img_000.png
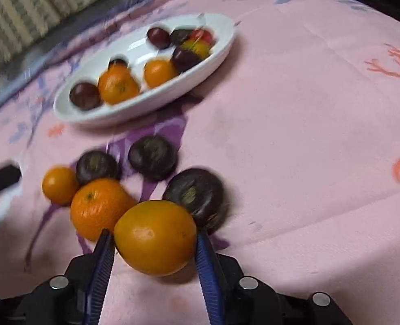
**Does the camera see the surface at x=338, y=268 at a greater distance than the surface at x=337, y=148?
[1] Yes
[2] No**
[2] No

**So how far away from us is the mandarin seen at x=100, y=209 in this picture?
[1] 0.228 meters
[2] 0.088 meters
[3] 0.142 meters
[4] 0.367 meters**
[3] 0.142 meters

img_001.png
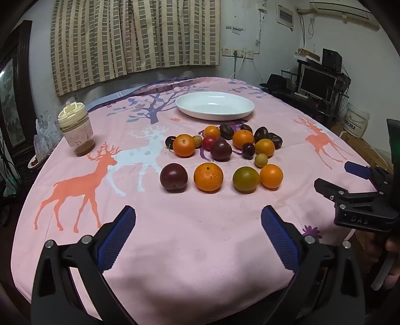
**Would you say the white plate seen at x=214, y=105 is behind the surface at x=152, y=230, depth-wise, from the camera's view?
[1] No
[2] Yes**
[2] Yes

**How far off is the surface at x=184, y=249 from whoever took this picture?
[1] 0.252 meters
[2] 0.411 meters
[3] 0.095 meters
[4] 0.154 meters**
[4] 0.154 meters

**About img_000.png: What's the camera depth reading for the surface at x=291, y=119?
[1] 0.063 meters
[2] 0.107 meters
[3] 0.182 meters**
[3] 0.182 meters

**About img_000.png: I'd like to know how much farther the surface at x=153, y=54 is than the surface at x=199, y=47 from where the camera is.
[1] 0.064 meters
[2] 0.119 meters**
[2] 0.119 meters

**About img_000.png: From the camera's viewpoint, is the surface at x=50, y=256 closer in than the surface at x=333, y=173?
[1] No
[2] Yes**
[1] No

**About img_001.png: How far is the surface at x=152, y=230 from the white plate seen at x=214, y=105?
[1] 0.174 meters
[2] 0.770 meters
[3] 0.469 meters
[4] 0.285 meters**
[3] 0.469 meters

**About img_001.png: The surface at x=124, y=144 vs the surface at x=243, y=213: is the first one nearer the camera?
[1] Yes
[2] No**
[2] No

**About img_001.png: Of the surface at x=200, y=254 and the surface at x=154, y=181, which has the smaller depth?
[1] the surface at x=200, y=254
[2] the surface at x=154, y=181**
[1] the surface at x=200, y=254

